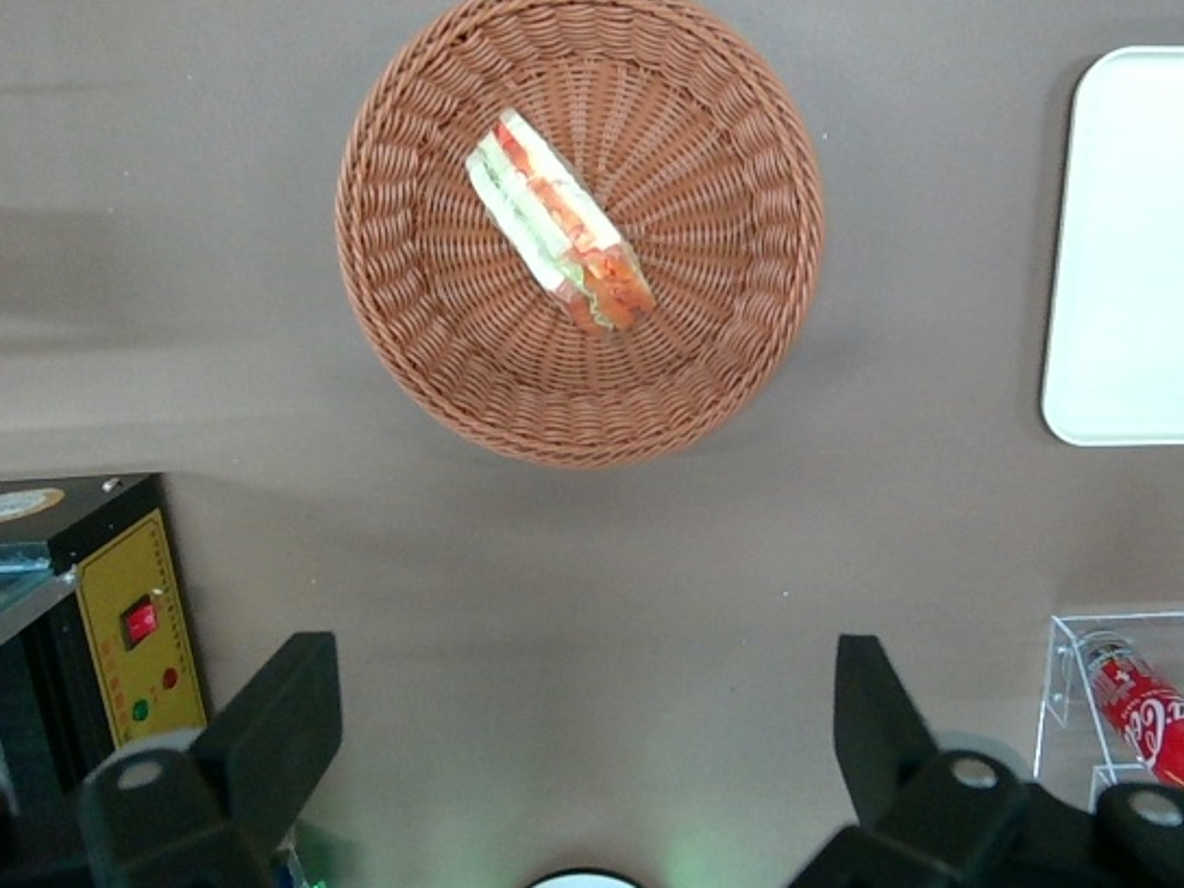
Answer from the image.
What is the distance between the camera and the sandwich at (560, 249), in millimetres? 444 mm
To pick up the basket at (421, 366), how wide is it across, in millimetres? 289 mm
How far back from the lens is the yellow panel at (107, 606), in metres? 0.528 m
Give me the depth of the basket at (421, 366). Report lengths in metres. 0.531 m
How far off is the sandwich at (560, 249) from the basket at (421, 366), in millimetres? 144 mm
